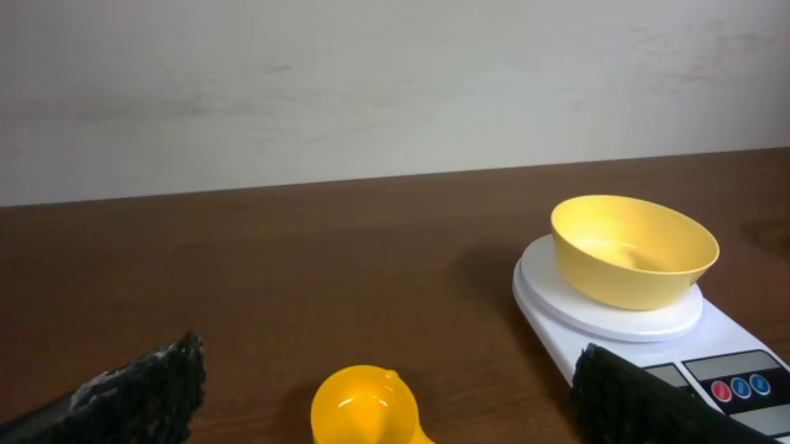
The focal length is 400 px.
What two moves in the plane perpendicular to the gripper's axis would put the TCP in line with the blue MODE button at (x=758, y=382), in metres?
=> 0.247m to the right and 0.144m down
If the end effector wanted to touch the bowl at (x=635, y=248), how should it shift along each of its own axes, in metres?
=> 0.220m to the right, 0.110m down and 0.247m forward
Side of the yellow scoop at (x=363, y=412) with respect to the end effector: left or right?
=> left
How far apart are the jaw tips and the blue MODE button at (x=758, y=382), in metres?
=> around 0.311m
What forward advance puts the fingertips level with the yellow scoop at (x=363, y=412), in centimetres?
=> around 10.7cm
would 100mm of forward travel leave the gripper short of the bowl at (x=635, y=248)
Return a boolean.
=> true
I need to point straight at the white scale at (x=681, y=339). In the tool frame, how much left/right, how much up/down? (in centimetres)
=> 21.6cm to the right and 13.8cm down
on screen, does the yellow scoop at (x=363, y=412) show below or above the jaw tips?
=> below
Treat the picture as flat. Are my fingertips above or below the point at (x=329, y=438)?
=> above
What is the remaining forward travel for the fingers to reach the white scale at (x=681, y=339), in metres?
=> around 0.159m
